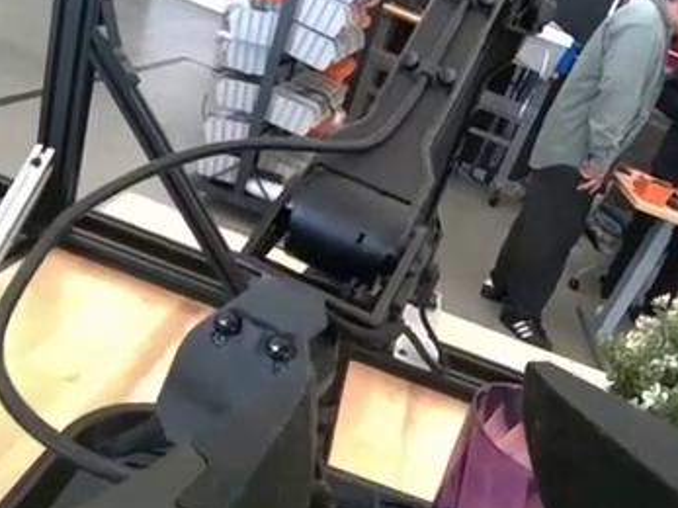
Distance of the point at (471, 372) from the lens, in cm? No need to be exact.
It's about 69 cm away.
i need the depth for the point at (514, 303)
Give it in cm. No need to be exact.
Approximately 267 cm.
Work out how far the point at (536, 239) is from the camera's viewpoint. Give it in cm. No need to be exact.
Roughly 251 cm from the viewpoint.
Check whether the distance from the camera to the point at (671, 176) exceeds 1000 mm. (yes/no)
yes
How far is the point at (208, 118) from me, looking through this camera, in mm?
It's about 2732 mm away.
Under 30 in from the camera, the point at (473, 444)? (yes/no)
yes
